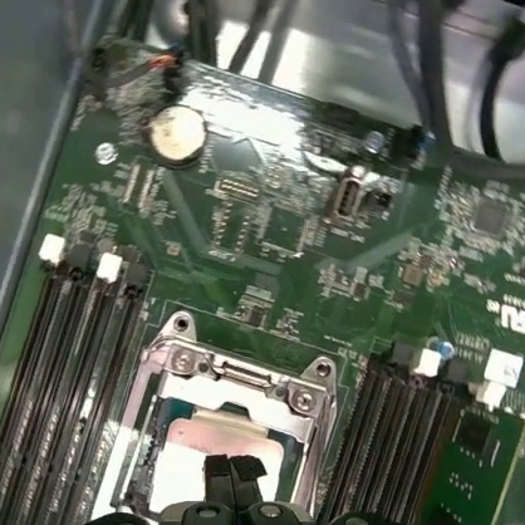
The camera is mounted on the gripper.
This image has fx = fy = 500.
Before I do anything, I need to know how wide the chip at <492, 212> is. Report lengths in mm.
12 millimeters
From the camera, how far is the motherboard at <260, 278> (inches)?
7.4 inches
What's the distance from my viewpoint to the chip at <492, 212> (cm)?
18.9 centimeters
